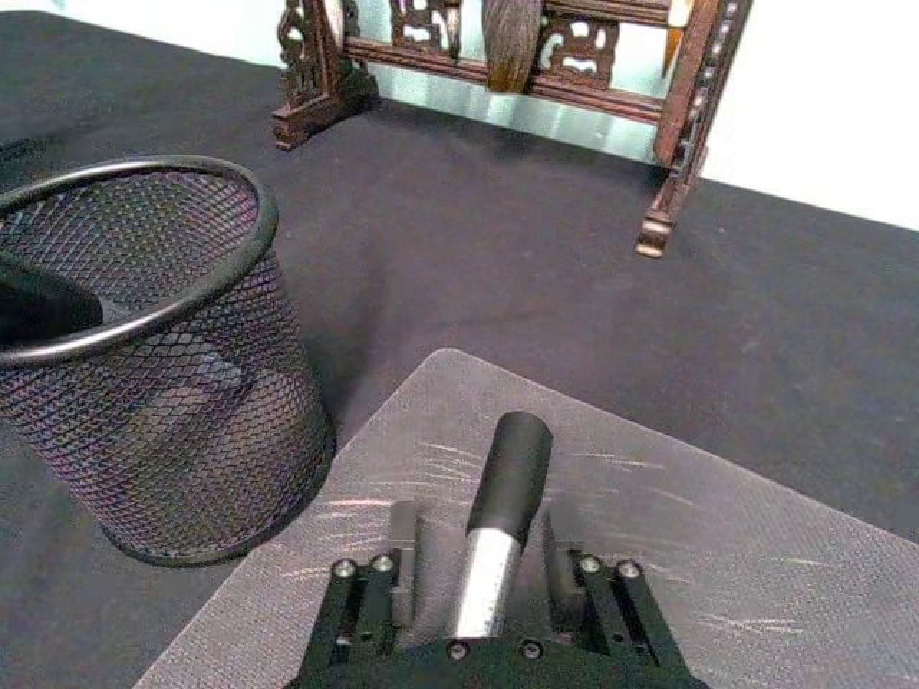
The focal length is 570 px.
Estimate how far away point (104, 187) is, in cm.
17.1
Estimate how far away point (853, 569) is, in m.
0.176
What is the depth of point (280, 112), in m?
0.374
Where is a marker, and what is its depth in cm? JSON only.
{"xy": [506, 467], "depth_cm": 18.3}
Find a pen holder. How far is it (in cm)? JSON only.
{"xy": [144, 359], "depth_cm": 12.3}
